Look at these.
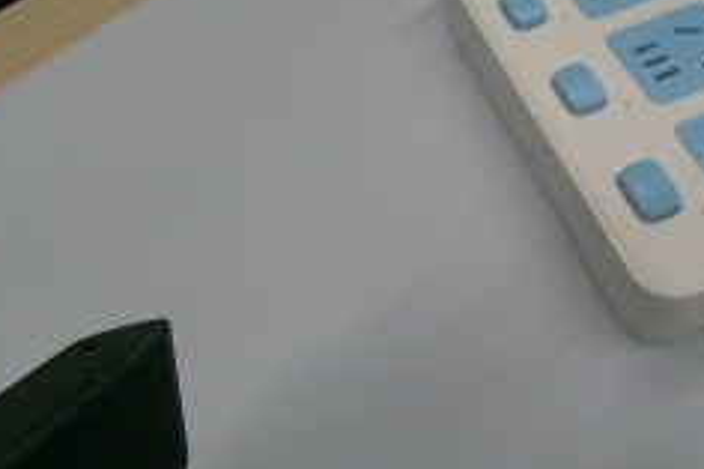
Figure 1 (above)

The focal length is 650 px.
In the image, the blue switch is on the right.
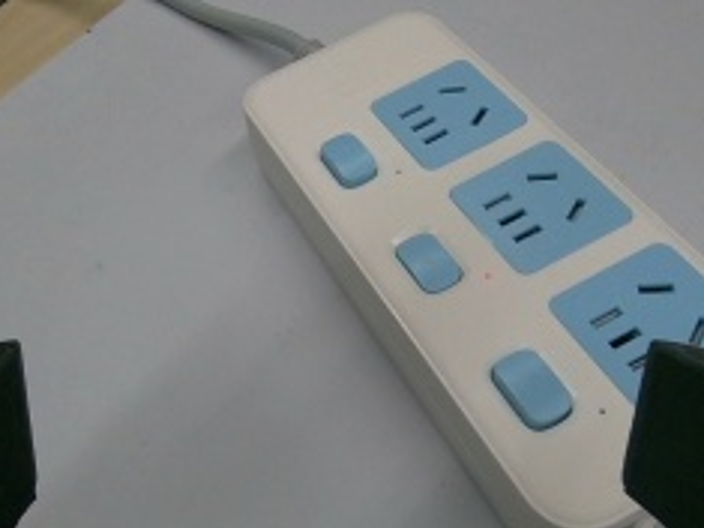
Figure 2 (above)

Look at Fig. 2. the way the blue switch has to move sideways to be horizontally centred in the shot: left.
